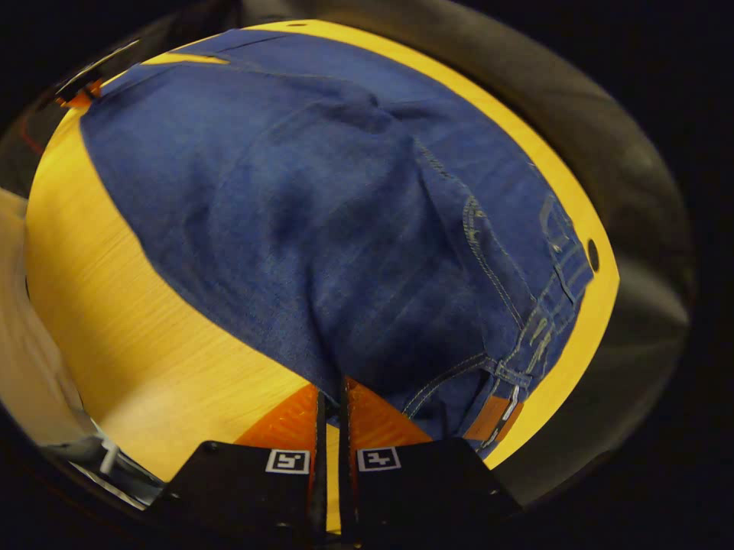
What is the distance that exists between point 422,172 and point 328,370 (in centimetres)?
15.5

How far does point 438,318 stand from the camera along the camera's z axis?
0.140 meters

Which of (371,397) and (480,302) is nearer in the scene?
(371,397)

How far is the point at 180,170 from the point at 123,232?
6.9 cm

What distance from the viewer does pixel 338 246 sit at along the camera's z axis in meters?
0.135

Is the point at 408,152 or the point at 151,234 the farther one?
the point at 408,152

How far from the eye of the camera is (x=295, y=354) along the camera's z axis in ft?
0.395

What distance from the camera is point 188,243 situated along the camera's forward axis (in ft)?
0.382

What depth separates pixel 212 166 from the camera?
123 millimetres

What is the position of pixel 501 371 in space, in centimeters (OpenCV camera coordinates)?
(9.9, 7.5, 14.3)

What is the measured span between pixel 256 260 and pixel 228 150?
94 mm

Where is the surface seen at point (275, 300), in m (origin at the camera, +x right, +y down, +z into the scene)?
(-0.048, 0.015, 0.122)

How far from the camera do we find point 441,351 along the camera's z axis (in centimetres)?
13.6

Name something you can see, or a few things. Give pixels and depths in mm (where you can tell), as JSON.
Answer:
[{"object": "jeans", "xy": [313, 214], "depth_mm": 134}, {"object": "table", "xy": [92, 290]}]

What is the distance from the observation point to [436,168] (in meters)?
0.159

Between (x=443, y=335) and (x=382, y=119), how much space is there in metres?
0.180

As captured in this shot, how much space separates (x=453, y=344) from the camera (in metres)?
0.139
